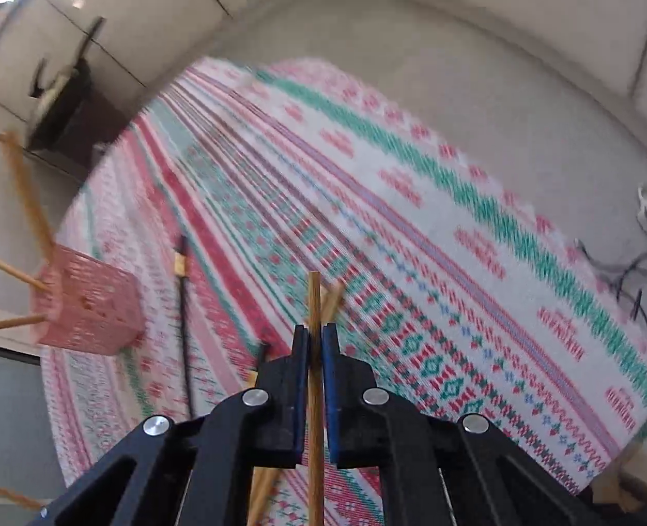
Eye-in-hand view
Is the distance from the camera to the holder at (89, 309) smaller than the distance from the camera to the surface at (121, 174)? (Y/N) Y
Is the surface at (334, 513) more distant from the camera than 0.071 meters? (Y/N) Y
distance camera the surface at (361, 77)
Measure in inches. The estimated depth of the surface at (361, 77) from the camera is 25.3 inches.
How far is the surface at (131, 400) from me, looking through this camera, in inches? The surface at (131, 400) sits 10.2 inches from the camera.
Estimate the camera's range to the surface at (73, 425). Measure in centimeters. The camera is separated from the surface at (73, 425) by 28.9 centimeters.
